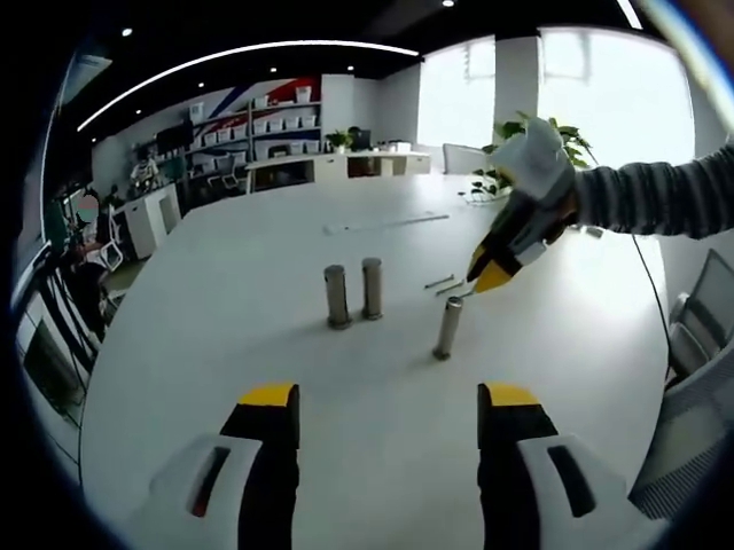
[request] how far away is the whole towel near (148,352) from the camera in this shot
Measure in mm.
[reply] I can't see the whole towel here.
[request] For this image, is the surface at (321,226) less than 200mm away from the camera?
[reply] Nope.
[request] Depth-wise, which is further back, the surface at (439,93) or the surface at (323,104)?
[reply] The surface at (323,104) sits farther back.
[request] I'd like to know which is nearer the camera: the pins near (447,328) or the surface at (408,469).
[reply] Closer: the surface at (408,469)
